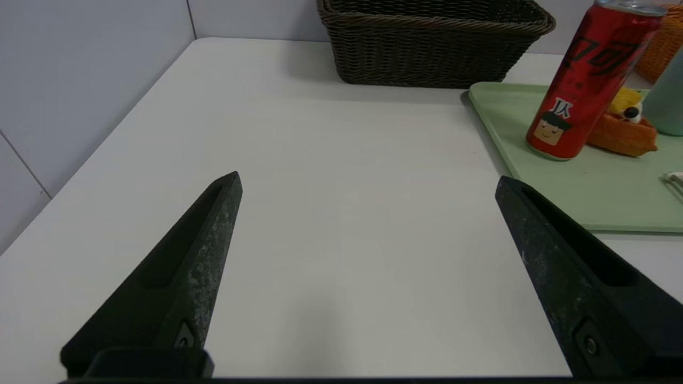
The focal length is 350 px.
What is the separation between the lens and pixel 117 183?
31.9 cm

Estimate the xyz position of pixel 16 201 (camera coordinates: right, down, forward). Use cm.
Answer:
(-26.4, 0.6, 27.7)

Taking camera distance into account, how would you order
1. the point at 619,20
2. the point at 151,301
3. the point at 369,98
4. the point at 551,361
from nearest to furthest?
the point at 151,301, the point at 551,361, the point at 619,20, the point at 369,98

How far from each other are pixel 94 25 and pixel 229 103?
154 millimetres

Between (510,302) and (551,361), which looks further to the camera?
(510,302)

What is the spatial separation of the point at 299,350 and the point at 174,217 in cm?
15.8

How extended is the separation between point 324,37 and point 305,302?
0.51 meters

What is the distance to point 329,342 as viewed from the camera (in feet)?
0.72

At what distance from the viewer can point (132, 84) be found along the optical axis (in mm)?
428

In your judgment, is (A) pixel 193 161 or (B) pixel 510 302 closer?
(B) pixel 510 302

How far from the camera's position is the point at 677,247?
288 mm

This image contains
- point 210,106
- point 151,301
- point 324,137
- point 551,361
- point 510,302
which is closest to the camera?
point 151,301

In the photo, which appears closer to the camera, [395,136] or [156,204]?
[156,204]

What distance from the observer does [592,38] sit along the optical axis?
0.30m

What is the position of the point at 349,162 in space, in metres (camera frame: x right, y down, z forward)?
(0.009, -0.032, 0.355)

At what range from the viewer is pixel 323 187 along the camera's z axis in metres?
0.33

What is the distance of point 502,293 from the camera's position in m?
0.25

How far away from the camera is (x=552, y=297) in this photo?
0.09 m

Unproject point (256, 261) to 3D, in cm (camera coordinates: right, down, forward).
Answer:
(-6.4, 5.1, 26.1)

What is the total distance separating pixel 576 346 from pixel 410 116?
1.224 feet

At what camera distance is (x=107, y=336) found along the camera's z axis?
63mm

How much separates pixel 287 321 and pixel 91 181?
0.781 feet

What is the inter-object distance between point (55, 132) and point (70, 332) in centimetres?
19.7
